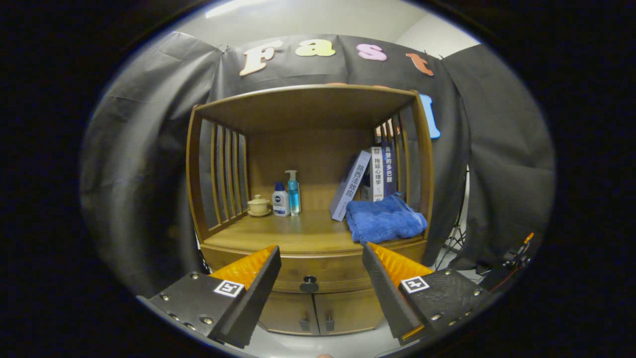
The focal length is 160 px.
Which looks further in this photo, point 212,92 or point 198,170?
point 212,92

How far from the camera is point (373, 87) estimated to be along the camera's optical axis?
26.6 cm

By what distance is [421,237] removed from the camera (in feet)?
0.953

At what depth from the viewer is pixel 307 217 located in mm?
541

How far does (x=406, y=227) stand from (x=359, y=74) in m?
0.889

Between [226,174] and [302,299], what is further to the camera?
[226,174]

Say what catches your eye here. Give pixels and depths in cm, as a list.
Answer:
- drawer bearing towel (383, 219): 31.5 cm
- cabinet (308, 174): 63.6 cm

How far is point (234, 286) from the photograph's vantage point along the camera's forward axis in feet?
0.203

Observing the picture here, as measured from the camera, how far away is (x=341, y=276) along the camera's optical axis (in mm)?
288

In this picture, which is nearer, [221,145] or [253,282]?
[253,282]

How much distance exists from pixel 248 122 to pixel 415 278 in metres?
0.545

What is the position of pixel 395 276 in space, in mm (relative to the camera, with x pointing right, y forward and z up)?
(45, 79, -65)

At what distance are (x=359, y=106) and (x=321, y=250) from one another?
0.408 m

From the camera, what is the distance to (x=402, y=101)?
31.2 centimetres

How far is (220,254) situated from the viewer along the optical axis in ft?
0.924

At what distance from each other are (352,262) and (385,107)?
1.440 feet

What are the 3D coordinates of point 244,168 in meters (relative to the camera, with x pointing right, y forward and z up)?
(-0.307, 0.592, 0.079)

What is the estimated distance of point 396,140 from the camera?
430 millimetres
